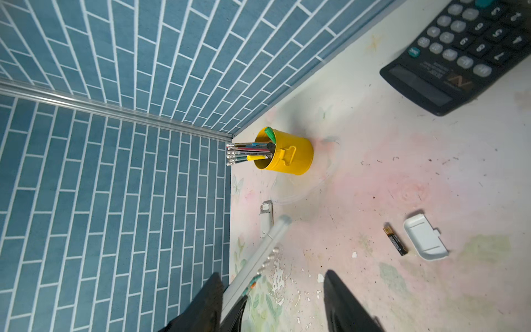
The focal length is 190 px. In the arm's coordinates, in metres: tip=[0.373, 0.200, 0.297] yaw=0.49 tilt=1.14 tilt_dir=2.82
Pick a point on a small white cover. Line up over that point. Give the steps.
Small white cover: pixel (423, 235)
Going straight down, the gripper lands at: (444, 245)
Offset right in the picture: about -0.021 m
Offset up in the picture: about 0.011 m
Picture right, in the arm's axes = (cos(yaw), sin(yaw)) = (cos(0.49), sin(0.49)) = (0.882, 0.471)
Picture up, in the arm's axes = (-sin(yaw), cos(yaw)) = (-0.471, 0.882)
Move = offset right * picture right + offset up * picture up = -0.021 * (0.882, 0.471) + 0.011 * (-0.471, 0.882) = (-0.024, 0.000) m
Target = tip + move = (0.373, 0.200) + (-0.024, 0.000) = (0.349, 0.200) m
Length of the move = sqrt((-0.024)^2 + 0.000^2) = 0.024 m
Lined up to begin with (within 0.02 m)? 0.024 >= 0.02, so no
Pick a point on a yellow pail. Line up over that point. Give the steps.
Yellow pail: pixel (292, 159)
Going straight down, the gripper lands at: (444, 245)
Offset right in the picture: about -0.215 m
Offset up in the picture: about 0.159 m
Picture right, in the arm's axes = (cos(yaw), sin(yaw)) = (cos(0.49), sin(0.49)) = (0.882, 0.471)
Picture up, in the arm's axes = (-sin(yaw), cos(yaw)) = (-0.471, 0.882)
Move = offset right * picture right + offset up * picture up = -0.215 * (0.882, 0.471) + 0.159 * (-0.471, 0.882) = (-0.265, 0.039) m
Target = tip + move = (0.373, 0.200) + (-0.265, 0.039) = (0.108, 0.239) m
Length of the move = sqrt((-0.265)^2 + 0.039^2) = 0.268 m
Lined up to begin with (within 0.02 m)? 0.268 >= 0.02, so no
